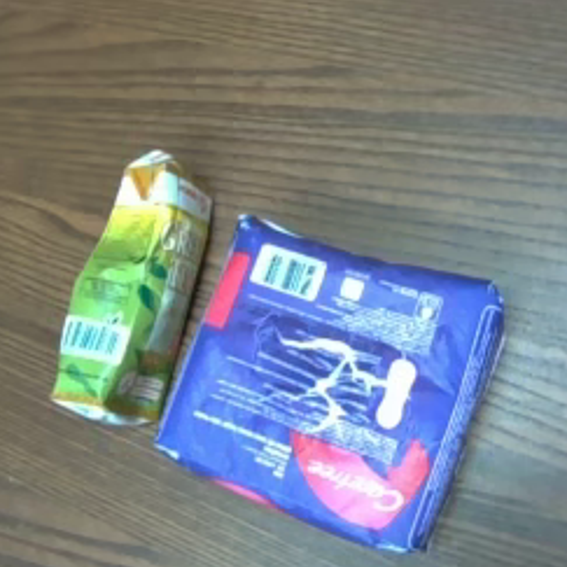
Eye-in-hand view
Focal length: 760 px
A string stretched from the purple packet at pixel (351, 341) to the green packet at pixel (131, 290) would measure 115 millimeters.
The width across the green packet at pixel (131, 290) works out to 58 millimeters.
Edge to edge, the purple packet at pixel (351, 341) spans 125 millimeters.
The real-world length of the green packet at pixel (131, 290) comes to approximately 140 millimeters.
